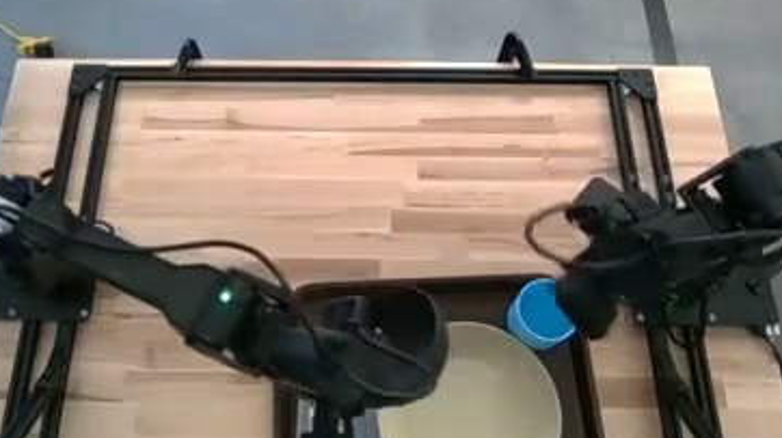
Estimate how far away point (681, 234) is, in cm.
54.6
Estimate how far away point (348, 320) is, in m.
0.73
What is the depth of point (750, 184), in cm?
55.3
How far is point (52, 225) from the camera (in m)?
0.62
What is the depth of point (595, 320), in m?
0.64
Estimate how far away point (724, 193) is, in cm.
57.2
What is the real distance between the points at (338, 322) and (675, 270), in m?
0.34
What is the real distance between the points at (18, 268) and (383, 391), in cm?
51.0
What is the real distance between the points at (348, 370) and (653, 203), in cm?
38.2
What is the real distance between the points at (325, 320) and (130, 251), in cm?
23.5
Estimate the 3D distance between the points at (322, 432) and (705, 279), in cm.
53.5
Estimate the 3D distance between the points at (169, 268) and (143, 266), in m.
0.02
